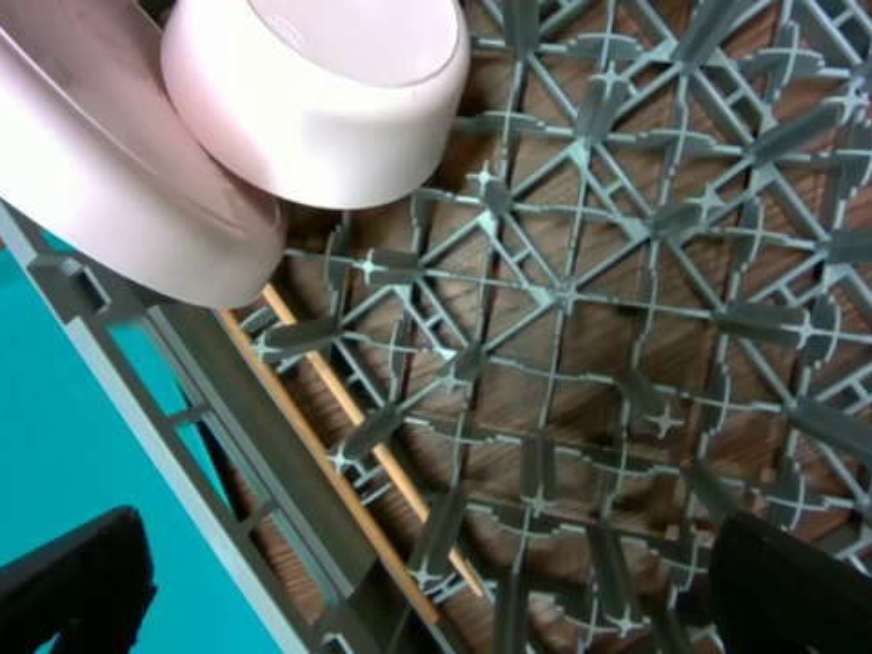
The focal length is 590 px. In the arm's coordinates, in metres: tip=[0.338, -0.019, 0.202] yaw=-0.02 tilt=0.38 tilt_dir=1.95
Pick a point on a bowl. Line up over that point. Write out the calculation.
Bowl: pixel (315, 91)
Spot straight below the gripper: (490, 366)
Gap right in the image ≈ -0.052 m
Gap up in the image ≈ 0.101 m
Image right, in the arm's axes = (cos(yaw), sin(yaw)) = (cos(-0.02), sin(-0.02)) = (1.000, -0.020)
Image up, in the arm's axes = (-sin(yaw), cos(yaw)) = (0.020, 1.000)
Move = gap right * image right + gap up * image up = -0.052 * (1.000, -0.020) + 0.101 * (0.020, 1.000) = (-0.050, 0.102) m
New position = tip + move = (0.338, -0.019) + (-0.050, 0.102) = (0.288, 0.083) m
Distance to move = sqrt((-0.050)^2 + 0.102^2) = 0.114 m
Lined up before the move (within 0.02 m)? 0.114 >= 0.02, so no
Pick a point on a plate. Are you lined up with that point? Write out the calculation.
Plate: pixel (71, 166)
Spot straight below the gripper: (490, 366)
Gap right in the image ≈ -0.088 m
Gap up in the image ≈ 0.067 m
Image right, in the arm's axes = (cos(yaw), sin(yaw)) = (cos(-0.02), sin(-0.02)) = (1.000, -0.020)
Image up, in the arm's axes = (-sin(yaw), cos(yaw)) = (0.020, 1.000)
Move = gap right * image right + gap up * image up = -0.088 * (1.000, -0.020) + 0.067 * (0.020, 1.000) = (-0.087, 0.069) m
New position = tip + move = (0.338, -0.019) + (-0.087, 0.069) = (0.251, 0.050) m
Distance to move = sqrt((-0.087)^2 + 0.069^2) = 0.111 m
Lined up (within 0.02 m)? 0.111 >= 0.02, so no
